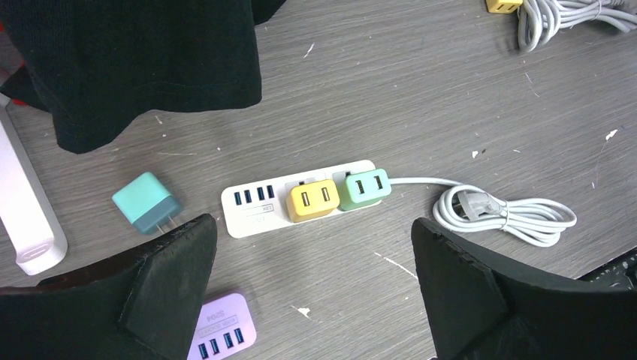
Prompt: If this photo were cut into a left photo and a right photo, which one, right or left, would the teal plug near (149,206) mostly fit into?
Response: left

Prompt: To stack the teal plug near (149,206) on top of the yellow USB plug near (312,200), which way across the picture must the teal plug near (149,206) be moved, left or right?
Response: right

